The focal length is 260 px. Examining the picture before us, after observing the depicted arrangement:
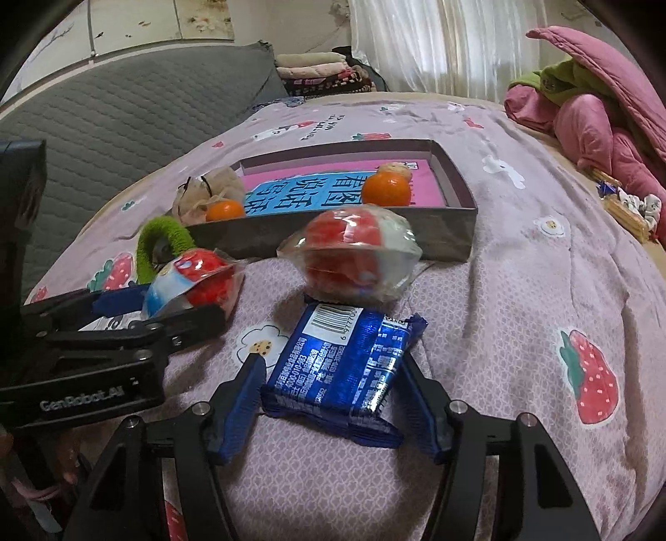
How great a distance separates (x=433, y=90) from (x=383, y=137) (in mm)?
2456

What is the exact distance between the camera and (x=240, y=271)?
0.158 meters

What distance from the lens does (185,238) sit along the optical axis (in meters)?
0.177

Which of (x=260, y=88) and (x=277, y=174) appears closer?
(x=277, y=174)

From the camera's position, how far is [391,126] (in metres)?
0.472

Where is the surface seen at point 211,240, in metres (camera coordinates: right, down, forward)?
(-0.099, -0.042, 0.193)

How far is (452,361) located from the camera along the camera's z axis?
0.112m

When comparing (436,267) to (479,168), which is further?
(479,168)

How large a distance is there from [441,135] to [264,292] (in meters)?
0.469

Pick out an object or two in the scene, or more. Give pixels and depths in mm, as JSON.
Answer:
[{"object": "blue biscuit pack", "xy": [346, 366], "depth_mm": 99}, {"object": "red wrapped ball", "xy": [354, 258], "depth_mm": 111}]

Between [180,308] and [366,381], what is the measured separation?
106 mm

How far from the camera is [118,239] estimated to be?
12.44 inches

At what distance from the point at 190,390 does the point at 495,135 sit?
0.637 metres

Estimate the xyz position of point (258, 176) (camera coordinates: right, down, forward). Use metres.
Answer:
(-0.110, -0.175, 0.353)

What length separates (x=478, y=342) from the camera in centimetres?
11.2

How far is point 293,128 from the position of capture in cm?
56.1

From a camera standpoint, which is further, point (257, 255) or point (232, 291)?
point (257, 255)

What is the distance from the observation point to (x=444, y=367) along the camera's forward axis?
0.366 feet
